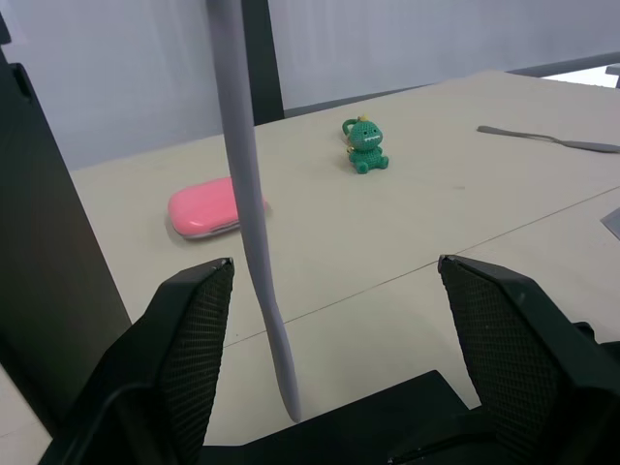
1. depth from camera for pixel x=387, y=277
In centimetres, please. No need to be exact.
28cm
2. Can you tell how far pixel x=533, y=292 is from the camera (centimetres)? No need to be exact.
7cm
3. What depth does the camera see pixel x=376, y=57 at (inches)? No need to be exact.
33in
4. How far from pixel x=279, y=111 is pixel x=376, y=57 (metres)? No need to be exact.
0.25m
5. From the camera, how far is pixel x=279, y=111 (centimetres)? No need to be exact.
80cm
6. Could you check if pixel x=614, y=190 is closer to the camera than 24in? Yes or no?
yes
